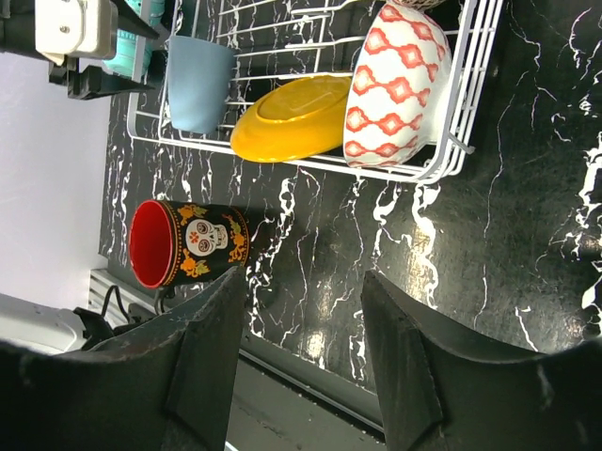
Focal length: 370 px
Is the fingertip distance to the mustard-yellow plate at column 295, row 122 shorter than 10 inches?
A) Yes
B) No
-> A)
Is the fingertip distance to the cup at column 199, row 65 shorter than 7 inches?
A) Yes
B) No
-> B)
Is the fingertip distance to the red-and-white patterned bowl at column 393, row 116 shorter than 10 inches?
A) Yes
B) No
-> A)
